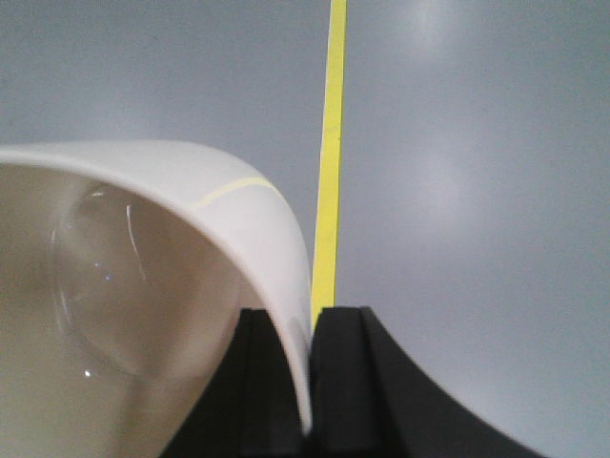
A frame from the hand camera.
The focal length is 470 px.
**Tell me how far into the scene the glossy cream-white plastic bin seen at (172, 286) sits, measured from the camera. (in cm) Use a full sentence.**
The z-distance from the camera to the glossy cream-white plastic bin seen at (172, 286) is 18.1 centimetres.

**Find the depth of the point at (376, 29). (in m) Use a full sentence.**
The point at (376, 29) lies at roughly 1.682 metres from the camera.

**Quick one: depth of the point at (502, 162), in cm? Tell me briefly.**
The point at (502, 162) sits 133.2 centimetres from the camera.

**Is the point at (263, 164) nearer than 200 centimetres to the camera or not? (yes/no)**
Yes.

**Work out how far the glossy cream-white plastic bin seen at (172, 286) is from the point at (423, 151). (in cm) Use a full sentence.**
The Euclidean distance from the glossy cream-white plastic bin seen at (172, 286) to the point at (423, 151) measures 126.7 centimetres.

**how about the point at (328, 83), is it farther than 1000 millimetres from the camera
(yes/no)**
Yes.

